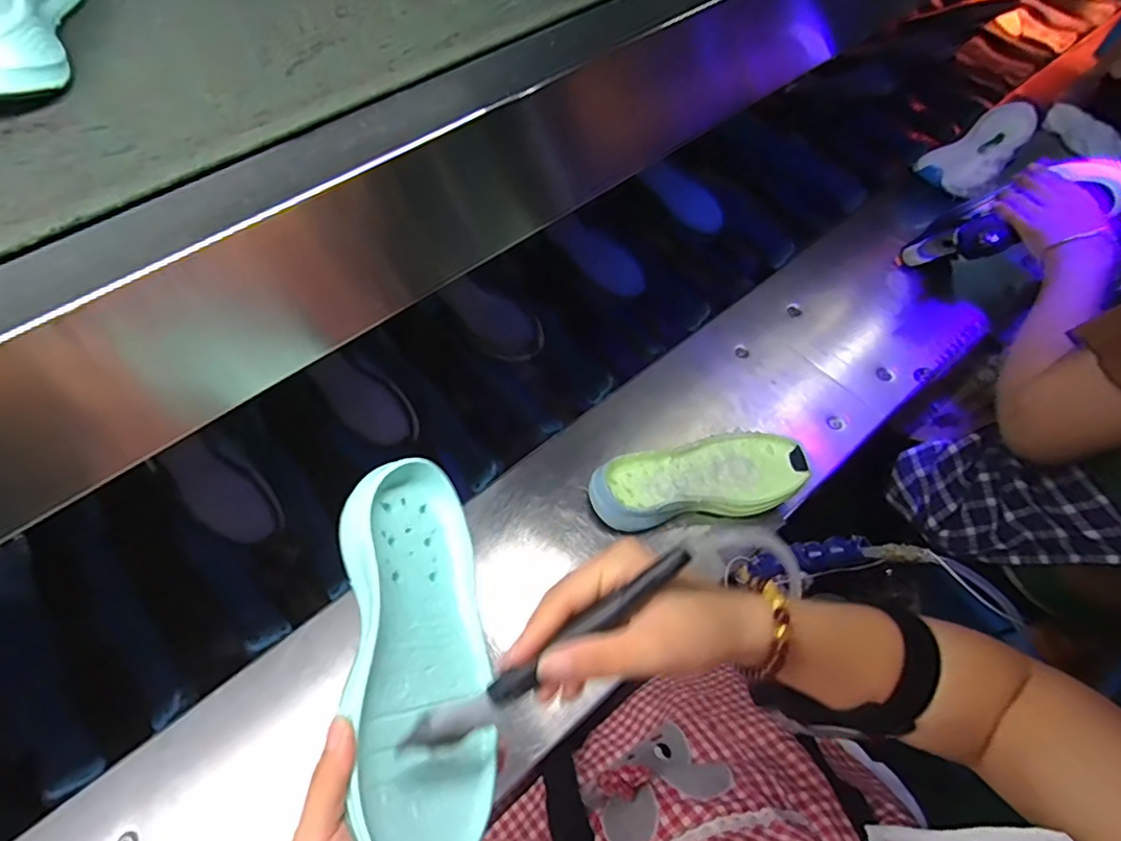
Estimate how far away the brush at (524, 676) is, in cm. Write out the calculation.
Opposite edges: (401, 749), (692, 555)
True span across the view ≈ 16.8 cm
Span in the image = √((692 - 401)² + (749 - 555)²) = 350 px
Focal length ≈ 590 px
Depth = focal length · true span / span in the image = 590 · 16.8 / 350 = 28.3 cm
